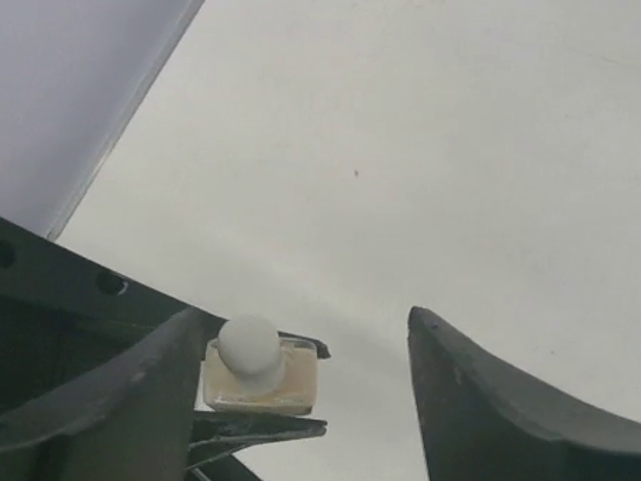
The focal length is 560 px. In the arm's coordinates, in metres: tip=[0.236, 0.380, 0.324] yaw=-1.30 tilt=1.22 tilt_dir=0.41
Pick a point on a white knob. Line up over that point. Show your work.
White knob: pixel (249, 351)
Going straight down, the gripper lands at: (464, 394)
Gap right in the picture: about -0.026 m
Gap up in the picture: about -0.004 m
Picture right, in the arm's axes = (cos(yaw), sin(yaw)) = (cos(-1.30), sin(-1.30)) = (0.267, -0.964)
Picture up, in the arm's axes = (-sin(yaw), cos(yaw)) = (0.964, 0.267)
Move = gap right * picture right + gap up * picture up = -0.026 * (0.267, -0.964) + (-0.004) * (0.964, 0.267) = (-0.011, 0.024) m
New position = tip + move = (0.236, 0.380) + (-0.011, 0.024) = (0.225, 0.404) m
Length of the move = sqrt((-0.011)^2 + 0.024^2) = 0.026 m
Already lined up (within 0.02 m)? 0.026 >= 0.02, so no
